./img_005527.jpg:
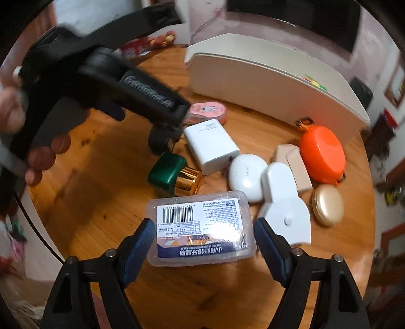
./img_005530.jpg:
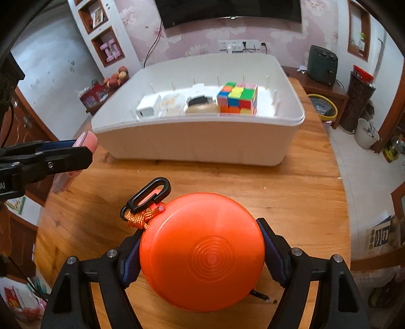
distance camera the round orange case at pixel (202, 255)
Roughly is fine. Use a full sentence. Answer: The image puts the round orange case at pixel (202, 255) at a depth of 0.08 m.
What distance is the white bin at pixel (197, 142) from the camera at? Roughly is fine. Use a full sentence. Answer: The white bin at pixel (197, 142) lies at roughly 0.17 m from the camera.
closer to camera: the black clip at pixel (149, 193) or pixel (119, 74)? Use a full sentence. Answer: Depth-wise, of the black clip at pixel (149, 193) and pixel (119, 74), the nearer is the black clip at pixel (149, 193).
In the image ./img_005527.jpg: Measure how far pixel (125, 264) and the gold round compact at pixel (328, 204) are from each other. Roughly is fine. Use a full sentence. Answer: A string stretched from pixel (125, 264) to the gold round compact at pixel (328, 204) would measure 0.19 m.
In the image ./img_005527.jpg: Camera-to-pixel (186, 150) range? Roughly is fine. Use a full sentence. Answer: Pixel (186, 150) has a depth from the camera of 0.19 m.
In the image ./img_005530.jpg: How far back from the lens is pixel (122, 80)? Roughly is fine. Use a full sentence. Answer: From where the picture was taken, pixel (122, 80) is about 1.00 m away.
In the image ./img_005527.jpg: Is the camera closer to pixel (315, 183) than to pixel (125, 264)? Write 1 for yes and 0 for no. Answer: 0
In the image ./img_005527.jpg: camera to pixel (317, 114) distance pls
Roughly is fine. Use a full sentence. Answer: The depth of pixel (317, 114) is 0.16 m.
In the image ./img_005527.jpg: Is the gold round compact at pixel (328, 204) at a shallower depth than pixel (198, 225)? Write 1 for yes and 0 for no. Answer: 0
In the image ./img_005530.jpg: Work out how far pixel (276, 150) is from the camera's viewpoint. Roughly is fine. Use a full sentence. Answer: The distance from the camera to pixel (276, 150) is 0.16 m.
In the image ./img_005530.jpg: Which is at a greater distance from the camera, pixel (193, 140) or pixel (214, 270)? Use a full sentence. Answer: Comparing pixel (214, 270) and pixel (193, 140), the more distant object is pixel (193, 140).
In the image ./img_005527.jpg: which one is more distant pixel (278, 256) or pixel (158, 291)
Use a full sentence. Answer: Comparing how far pixel (278, 256) and pixel (158, 291) are from the camera, the farther is pixel (158, 291).
